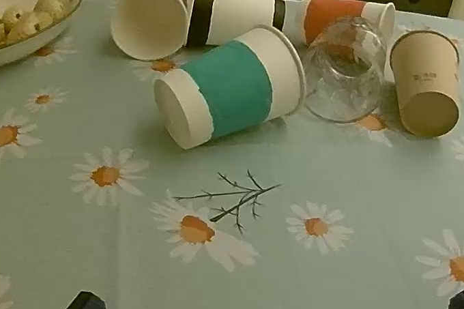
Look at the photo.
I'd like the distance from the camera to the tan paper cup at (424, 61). 340 millimeters
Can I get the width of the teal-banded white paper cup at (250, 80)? 60 millimeters
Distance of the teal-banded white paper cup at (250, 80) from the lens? 276 millimeters
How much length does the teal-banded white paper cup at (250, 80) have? 104 millimeters
